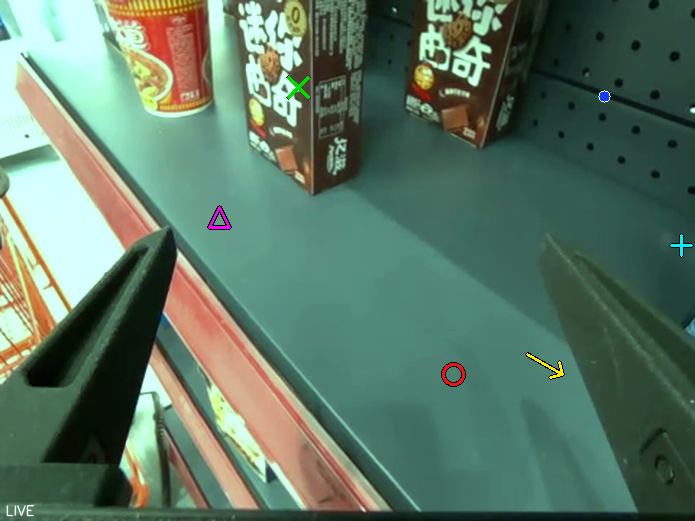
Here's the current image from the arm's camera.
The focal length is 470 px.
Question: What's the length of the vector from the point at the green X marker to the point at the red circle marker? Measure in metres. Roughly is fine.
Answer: 0.19 metres

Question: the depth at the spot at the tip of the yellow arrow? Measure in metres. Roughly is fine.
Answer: 0.23 metres

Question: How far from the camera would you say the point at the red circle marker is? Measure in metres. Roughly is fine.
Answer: 0.22 metres

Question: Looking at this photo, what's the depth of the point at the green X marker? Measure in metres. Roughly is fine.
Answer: 0.28 metres

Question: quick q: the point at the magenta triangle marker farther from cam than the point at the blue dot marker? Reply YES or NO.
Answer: NO

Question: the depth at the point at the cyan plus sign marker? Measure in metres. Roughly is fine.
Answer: 0.30 metres

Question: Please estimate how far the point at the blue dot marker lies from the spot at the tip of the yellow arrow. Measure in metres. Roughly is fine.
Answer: 0.24 metres

